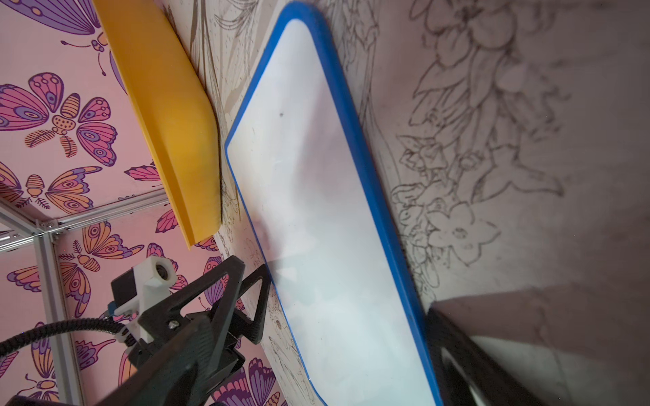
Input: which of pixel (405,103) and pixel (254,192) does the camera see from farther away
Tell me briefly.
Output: Between pixel (254,192) and pixel (405,103), the one that lies farther from the camera is pixel (254,192).
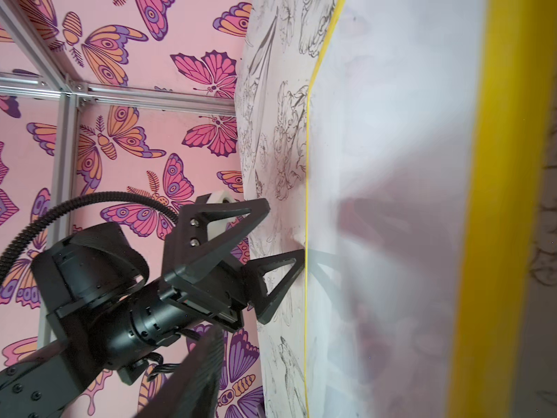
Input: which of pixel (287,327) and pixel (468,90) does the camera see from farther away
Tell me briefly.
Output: Between pixel (468,90) and pixel (287,327), the one that lies farther from the camera is pixel (287,327).
